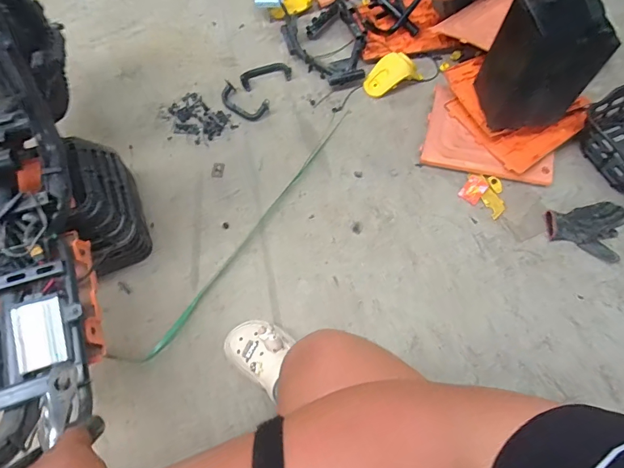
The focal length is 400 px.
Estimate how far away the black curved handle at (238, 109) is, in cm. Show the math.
Edge pixels: (221, 92), (264, 113)
Real span ≈ 13.7 cm
Apparent span = sqrt((264 - 221)^2 + (113 - 92)^2) = 48 px
Depth = focal length * real span / apparent span = 400 * 13.7 / 48 = 114.2 cm
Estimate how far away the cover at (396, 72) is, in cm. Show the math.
Edge pixels: (363, 88), (415, 65)
Real span ≈ 16.6 cm
Apparent span = sqrt((415 - 363)^2 + (88 - 65)^2) = 57 px
Depth = focal length * real span / apparent span = 400 * 16.6 / 57 = 116.5 cm
